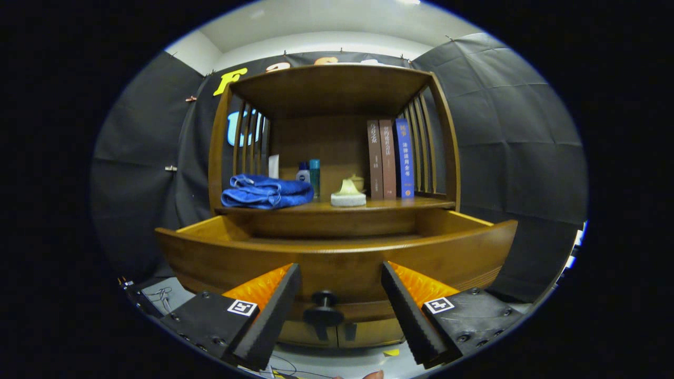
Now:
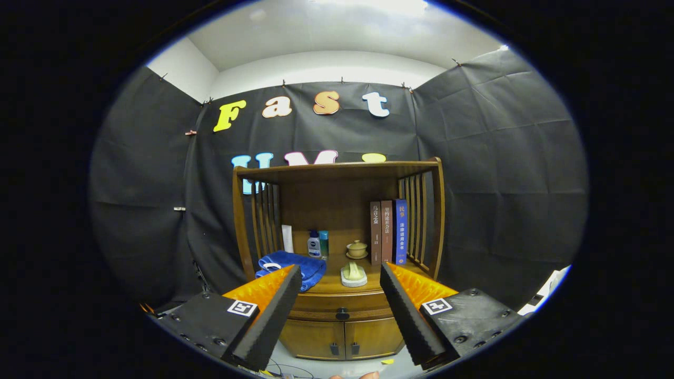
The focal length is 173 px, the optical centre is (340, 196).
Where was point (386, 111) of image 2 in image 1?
hidden
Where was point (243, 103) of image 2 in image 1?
[244, 70]
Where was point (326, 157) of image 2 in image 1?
hidden
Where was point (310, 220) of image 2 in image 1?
[302, 155]
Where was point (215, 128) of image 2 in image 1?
[215, 93]
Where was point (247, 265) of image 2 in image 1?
[214, 176]
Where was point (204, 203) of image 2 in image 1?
[195, 162]
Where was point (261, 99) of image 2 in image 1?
[262, 66]
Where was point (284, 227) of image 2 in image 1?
[271, 159]
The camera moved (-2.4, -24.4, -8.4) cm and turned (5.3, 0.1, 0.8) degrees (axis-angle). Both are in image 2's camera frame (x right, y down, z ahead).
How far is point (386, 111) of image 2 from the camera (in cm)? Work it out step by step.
Same point in image 1: hidden, so can't triangulate
Depth by eye ≈ 119.5 cm
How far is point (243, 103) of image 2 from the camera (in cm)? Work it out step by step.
Same point in image 1: (244, 70)
Lens distortion: too large to triangulate
Depth by eye ≈ 111.8 cm
